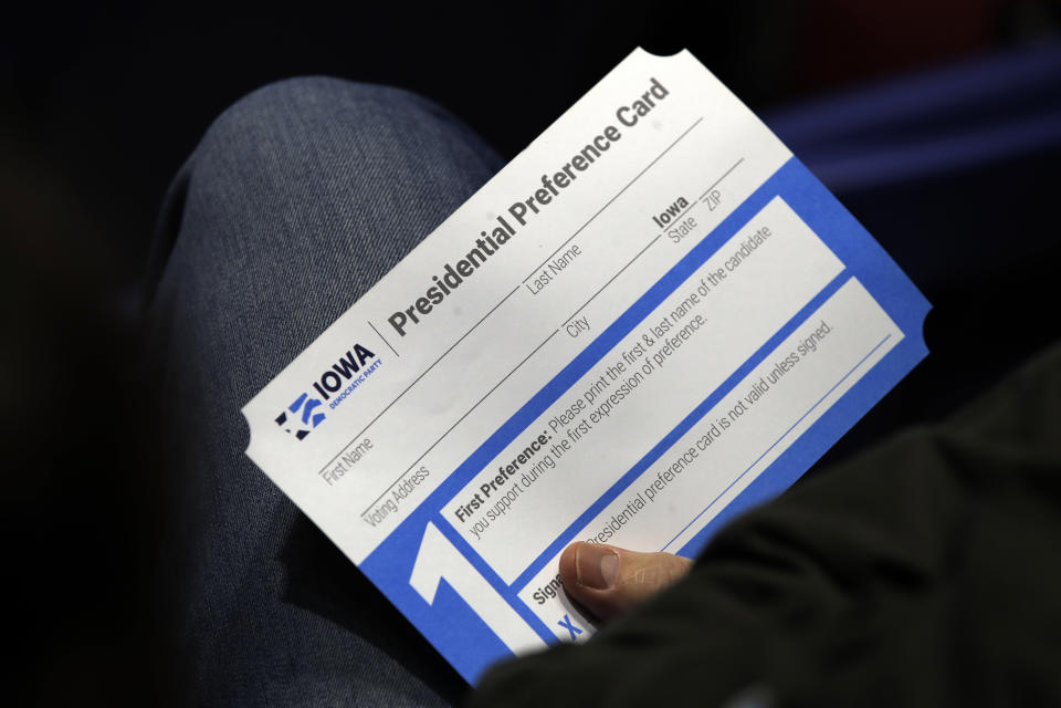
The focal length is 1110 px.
(1) How much distance separates the camera from the presidential preference card in centimeters? Just the number.
Solution: 39.8
(2) What's the depth of point (441, 180) in this frame in centimeters? Just the number.
Solution: 48.0
(3) Tell me how far into the scene point (368, 340) sits, measured from the camera. Use centimeters. Just the number.
Solution: 38.6
(4) What's the depth of point (707, 331) in this frame in centimeters? Just the number.
Solution: 40.4
(5) Depth estimate for point (815, 514), please. Use centimeters. Just the number.
Solution: 29.6
(6) I'm wondering how far the presidential preference card at (586, 360) is from point (815, 514). Use centimeters. Just the number.
Solution: 12.4
